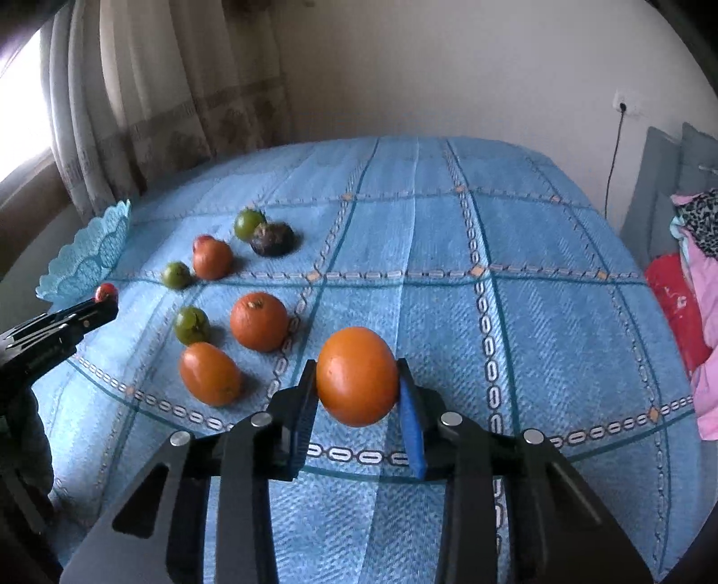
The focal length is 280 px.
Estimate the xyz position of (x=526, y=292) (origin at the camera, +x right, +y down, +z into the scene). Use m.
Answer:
(0.119, -0.003, 0.168)

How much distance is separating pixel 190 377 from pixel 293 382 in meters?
0.062

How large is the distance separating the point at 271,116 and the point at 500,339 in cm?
119.5

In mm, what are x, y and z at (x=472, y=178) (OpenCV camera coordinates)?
(138, -141, 289)

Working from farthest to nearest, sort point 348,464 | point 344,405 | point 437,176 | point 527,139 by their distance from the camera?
point 527,139
point 437,176
point 348,464
point 344,405

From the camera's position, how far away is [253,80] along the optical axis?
2.611 feet

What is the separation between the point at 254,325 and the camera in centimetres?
15.6

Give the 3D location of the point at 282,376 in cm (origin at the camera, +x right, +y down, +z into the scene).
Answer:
(-4.5, 4.9, 16.0)

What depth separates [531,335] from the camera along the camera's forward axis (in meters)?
0.145

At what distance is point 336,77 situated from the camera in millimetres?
853

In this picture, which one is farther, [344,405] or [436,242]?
[436,242]

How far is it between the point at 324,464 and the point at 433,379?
0.242 feet

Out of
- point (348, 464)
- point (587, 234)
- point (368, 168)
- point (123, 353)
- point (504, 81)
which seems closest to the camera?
point (348, 464)

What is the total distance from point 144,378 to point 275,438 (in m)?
0.173

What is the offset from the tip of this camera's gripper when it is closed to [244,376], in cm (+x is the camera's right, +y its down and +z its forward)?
(-7.3, 1.4, 3.3)

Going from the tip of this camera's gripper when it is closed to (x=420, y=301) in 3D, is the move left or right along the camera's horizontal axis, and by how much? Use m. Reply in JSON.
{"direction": "right", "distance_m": 0.042}

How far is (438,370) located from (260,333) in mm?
105

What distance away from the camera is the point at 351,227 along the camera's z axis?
258 millimetres

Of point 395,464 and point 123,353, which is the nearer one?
point 395,464

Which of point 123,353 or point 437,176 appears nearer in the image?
point 123,353

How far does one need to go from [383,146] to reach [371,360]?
0.431 m

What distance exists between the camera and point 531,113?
761 millimetres

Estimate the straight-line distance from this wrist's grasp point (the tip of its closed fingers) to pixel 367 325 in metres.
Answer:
0.053

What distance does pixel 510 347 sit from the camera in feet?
0.469

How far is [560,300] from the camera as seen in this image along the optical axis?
0.158 m

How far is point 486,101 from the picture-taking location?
0.793 meters

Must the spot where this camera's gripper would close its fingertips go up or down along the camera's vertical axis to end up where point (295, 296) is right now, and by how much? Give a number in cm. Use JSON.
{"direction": "up", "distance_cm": 3.7}
